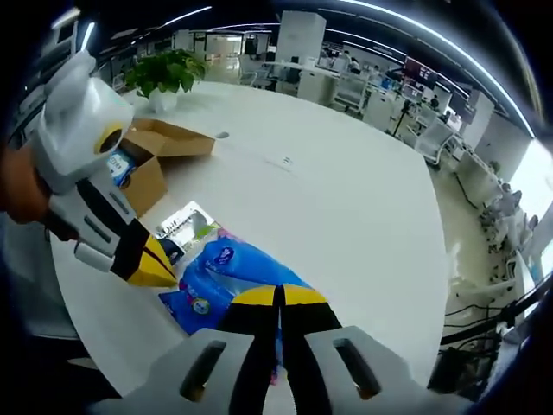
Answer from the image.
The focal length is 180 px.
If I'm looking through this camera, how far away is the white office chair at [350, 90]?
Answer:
About 227.5 cm.
